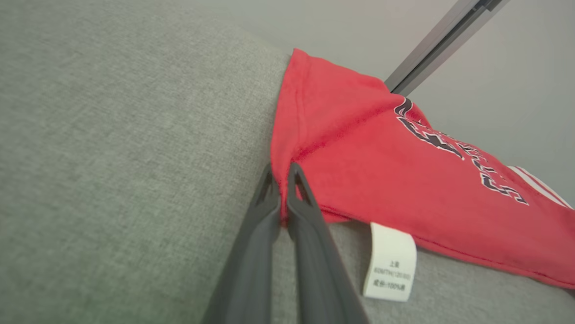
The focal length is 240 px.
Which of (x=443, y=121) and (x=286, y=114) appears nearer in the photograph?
(x=286, y=114)

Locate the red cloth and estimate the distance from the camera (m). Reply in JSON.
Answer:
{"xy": [392, 171], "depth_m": 0.166}

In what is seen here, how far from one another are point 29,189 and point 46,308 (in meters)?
0.042

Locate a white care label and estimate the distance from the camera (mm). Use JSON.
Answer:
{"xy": [390, 261], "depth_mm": 108}

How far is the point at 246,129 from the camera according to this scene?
0.142 metres

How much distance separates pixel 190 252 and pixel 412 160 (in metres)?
0.165

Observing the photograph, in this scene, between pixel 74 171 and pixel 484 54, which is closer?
pixel 74 171

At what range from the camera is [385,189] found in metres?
0.150

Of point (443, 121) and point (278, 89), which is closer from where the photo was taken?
point (278, 89)

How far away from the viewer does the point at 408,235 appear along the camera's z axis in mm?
119

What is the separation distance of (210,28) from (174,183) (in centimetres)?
15.9

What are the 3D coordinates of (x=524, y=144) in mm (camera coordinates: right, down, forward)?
(559, -41, 540)

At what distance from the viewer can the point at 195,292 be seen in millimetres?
85

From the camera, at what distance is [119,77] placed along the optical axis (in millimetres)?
127

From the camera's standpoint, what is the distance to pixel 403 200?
15.0cm

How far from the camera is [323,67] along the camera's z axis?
20.7 cm

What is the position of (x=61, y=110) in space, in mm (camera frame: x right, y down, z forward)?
(-101, -23, 103)

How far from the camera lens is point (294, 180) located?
0.094 m

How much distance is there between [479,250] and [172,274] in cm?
18.2
